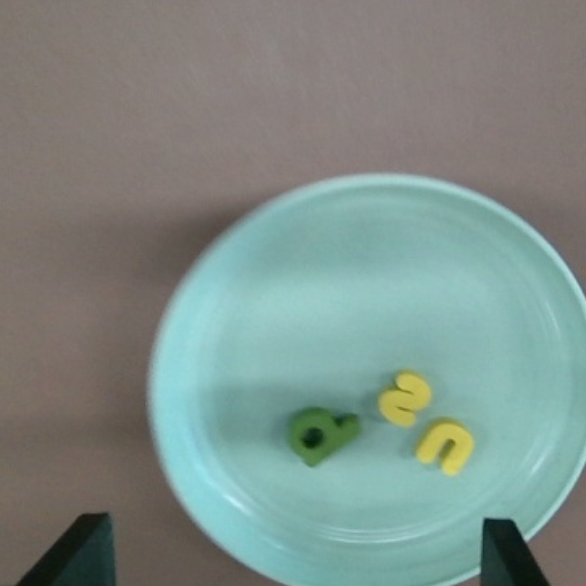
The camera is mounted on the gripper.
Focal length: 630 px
### State the distance between the gripper fingertips and the blue plate @ [364, 278].
A. 138 millimetres
B. 67 millimetres
A

